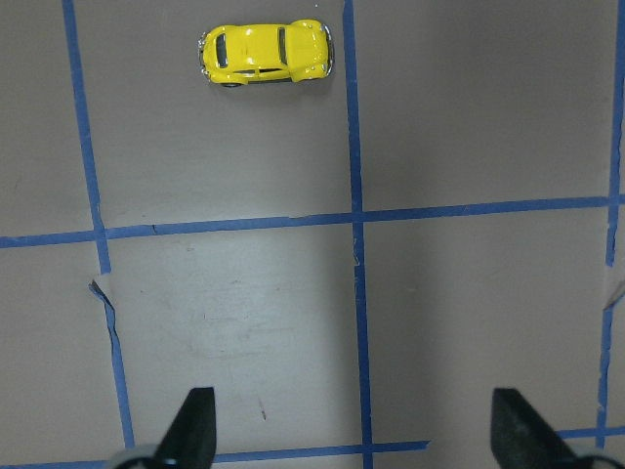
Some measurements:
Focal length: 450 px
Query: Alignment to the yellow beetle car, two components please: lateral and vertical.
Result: Left: 7.7 cm / up: 18.4 cm.
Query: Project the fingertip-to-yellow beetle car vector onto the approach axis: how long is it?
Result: 23.6 cm.
